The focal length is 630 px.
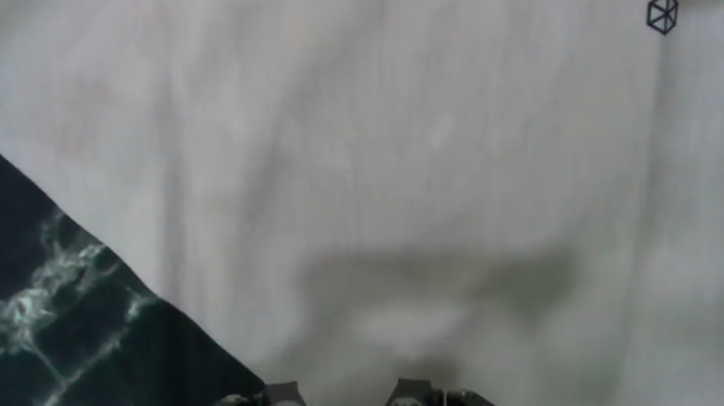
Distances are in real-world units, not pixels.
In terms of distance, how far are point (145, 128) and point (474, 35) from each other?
6.09 inches

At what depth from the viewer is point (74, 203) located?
0.294 metres

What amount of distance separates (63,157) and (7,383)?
0.121 meters

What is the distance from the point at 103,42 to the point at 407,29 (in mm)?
134

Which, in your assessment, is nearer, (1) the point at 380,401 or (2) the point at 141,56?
(2) the point at 141,56

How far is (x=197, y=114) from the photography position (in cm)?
28.7

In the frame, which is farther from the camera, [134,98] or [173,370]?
[173,370]

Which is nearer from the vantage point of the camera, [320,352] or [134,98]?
[134,98]

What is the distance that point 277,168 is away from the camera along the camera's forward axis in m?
0.295

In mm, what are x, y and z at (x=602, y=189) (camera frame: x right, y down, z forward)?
(115, -6, 302)

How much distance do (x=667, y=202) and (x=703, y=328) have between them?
0.071 meters

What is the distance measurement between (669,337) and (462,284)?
11.0 centimetres

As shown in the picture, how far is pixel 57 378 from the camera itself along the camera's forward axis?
0.314m

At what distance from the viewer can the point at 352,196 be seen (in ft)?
0.981

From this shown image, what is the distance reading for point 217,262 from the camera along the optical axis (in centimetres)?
30.3

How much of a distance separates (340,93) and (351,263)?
82 millimetres

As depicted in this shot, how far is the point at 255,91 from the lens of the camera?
0.940 feet

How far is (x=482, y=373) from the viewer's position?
1.051 ft

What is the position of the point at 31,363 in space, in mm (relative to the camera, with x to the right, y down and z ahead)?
(-165, 80, 312)

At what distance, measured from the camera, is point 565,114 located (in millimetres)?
294

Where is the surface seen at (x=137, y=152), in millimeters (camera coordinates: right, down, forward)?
(-103, -23, 290)
